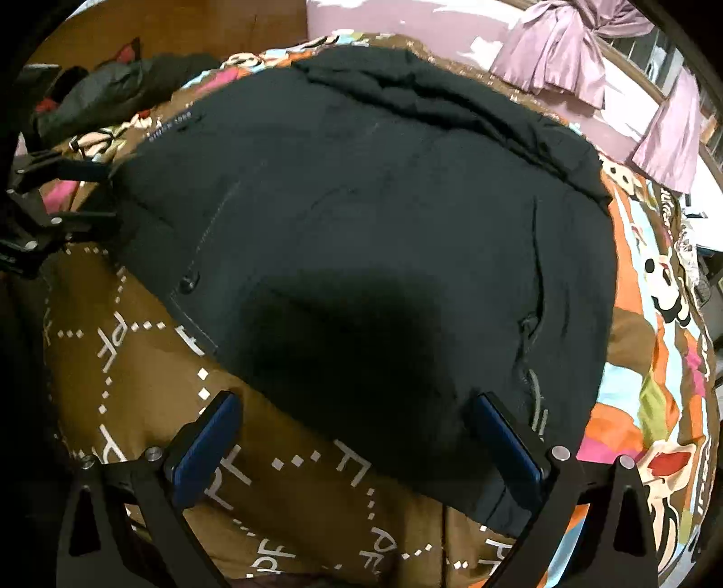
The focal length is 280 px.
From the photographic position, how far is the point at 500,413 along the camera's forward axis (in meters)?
0.090

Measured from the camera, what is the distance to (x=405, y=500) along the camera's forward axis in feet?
0.349

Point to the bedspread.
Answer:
[149,362]

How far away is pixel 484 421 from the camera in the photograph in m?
0.097

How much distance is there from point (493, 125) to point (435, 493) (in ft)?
1.112

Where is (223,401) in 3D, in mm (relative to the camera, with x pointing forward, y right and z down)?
(93, -51, 34)

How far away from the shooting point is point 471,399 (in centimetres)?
11.6

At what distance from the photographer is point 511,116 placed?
221 millimetres

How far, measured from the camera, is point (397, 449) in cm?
11.0

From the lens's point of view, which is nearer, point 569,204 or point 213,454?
point 213,454

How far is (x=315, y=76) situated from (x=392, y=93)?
0.360 feet

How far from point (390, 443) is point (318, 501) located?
1.60 inches

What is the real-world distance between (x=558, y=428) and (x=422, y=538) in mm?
97

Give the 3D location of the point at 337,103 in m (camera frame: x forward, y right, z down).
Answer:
(0.223, -0.020, -0.214)

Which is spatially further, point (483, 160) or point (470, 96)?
point (470, 96)

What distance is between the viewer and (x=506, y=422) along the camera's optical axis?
85mm

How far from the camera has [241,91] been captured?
0.677 ft
